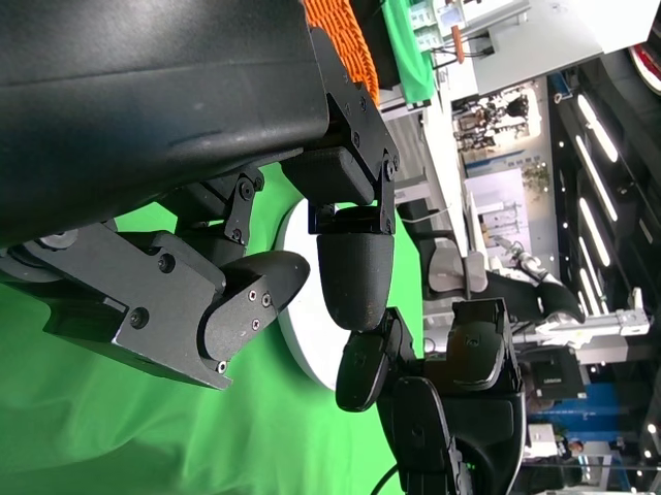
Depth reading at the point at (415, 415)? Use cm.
The camera's distance to the point at (415, 415) comes out to 21.5 centimeters.
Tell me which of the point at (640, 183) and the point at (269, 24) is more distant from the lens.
When the point at (640, 183) and the point at (269, 24) are compared by camera distance, the farther is the point at (640, 183).
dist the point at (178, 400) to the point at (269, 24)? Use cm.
Between the point at (178, 400) and the point at (269, 24), the distance is 22.6 centimeters.
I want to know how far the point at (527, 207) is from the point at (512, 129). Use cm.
The vector from the point at (527, 207) to the point at (512, 129) has a length of 95.8 centimeters.
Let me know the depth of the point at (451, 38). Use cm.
From the viewpoint of this photo, the point at (451, 38) is 108.2 centimeters away.
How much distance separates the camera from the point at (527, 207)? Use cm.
Looking through the camera, the point at (527, 207) is about 489.6 centimeters away.
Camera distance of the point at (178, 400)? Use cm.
Measured from the camera, the point at (178, 400) is 23.8 centimeters away.
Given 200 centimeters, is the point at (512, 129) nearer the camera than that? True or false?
false
